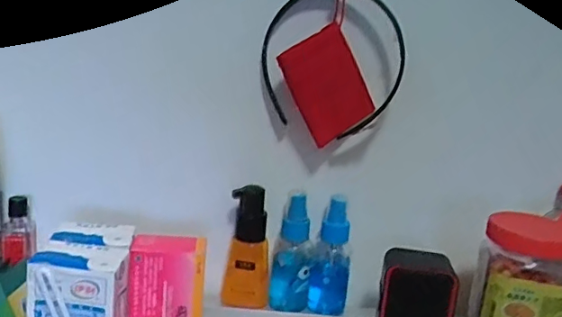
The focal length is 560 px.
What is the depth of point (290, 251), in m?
0.536
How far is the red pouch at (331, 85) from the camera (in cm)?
51.2
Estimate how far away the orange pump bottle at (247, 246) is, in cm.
54.4
